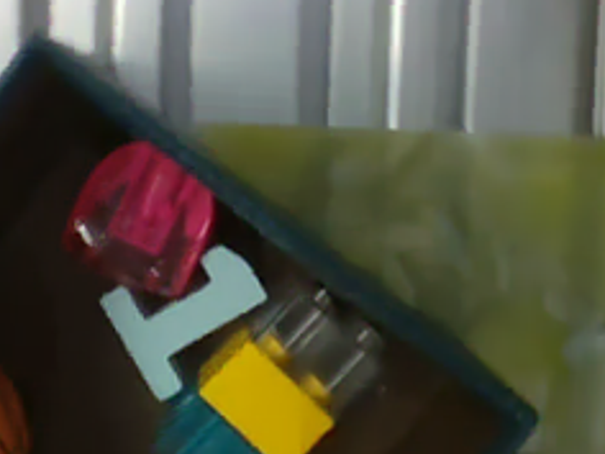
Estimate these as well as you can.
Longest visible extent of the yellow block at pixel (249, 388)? The length of the yellow block at pixel (249, 388) is about 30 millimetres.
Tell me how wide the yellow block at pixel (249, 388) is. To fit around the yellow block at pixel (249, 388), the fingers should spread 18 millimetres.
